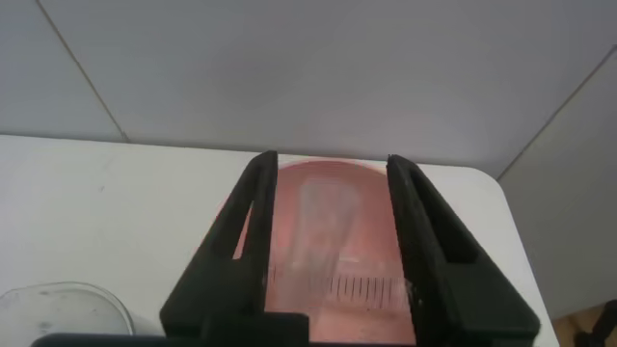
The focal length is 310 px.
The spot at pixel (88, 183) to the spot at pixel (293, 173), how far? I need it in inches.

8.4 in

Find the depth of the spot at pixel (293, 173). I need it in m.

0.229 m

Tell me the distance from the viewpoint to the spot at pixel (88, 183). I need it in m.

0.298 m

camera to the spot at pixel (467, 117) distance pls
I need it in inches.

10.9 in

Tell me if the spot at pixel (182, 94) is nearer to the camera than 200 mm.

Nope

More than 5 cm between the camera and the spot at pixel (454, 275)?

Yep

